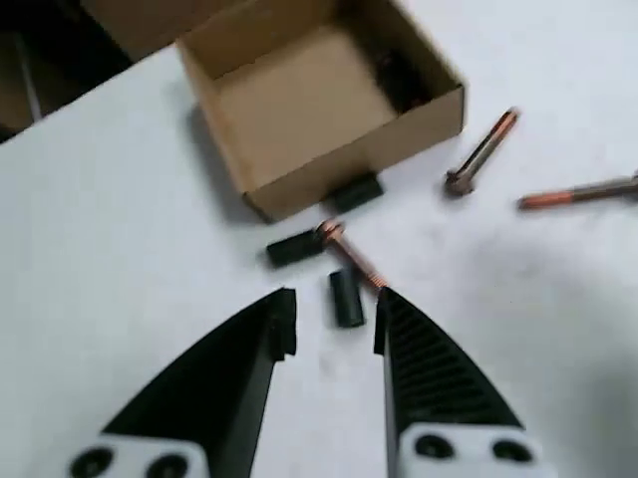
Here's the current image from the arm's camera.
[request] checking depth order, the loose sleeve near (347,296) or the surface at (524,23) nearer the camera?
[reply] loose sleeve near (347,296)
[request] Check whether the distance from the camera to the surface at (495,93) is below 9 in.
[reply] nope
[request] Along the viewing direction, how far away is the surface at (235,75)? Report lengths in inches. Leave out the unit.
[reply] 15.2
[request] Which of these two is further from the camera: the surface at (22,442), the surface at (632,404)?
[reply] surface at (22,442)
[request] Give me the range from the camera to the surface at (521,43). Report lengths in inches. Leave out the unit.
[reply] 13.0
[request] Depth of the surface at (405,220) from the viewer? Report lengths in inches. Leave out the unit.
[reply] 11.5
